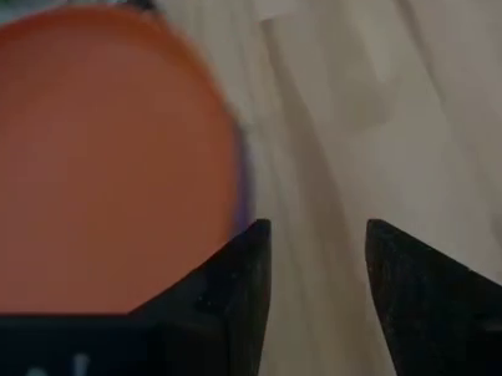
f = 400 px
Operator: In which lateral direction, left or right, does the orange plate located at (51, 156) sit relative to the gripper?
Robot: left
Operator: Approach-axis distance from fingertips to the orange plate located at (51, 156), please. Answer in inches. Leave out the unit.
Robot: 4.4
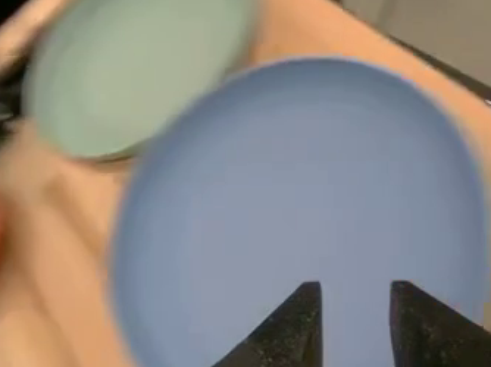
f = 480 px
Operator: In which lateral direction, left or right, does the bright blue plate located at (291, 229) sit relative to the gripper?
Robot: left
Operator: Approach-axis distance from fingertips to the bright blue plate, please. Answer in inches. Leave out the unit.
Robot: 6.6
